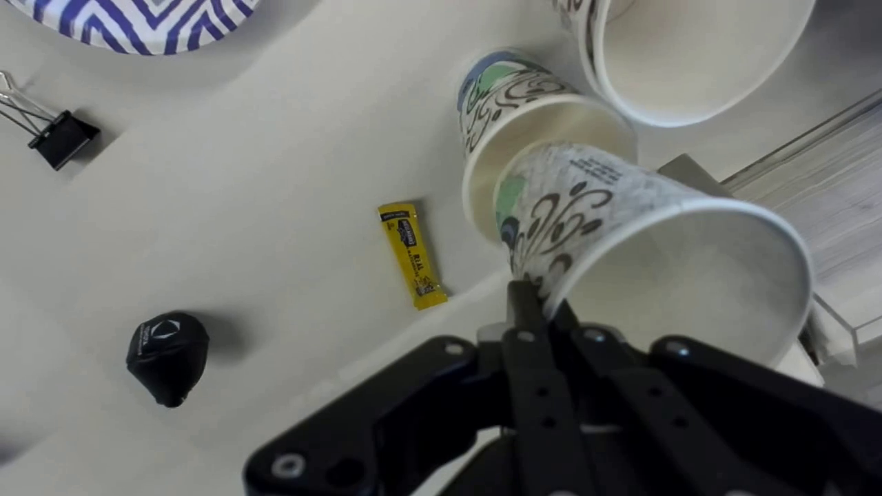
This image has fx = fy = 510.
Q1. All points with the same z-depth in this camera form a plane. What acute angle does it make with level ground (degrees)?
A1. 39

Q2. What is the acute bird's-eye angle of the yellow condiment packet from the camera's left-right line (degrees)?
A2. 75

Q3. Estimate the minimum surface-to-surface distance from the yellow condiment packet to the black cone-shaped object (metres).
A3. 0.158

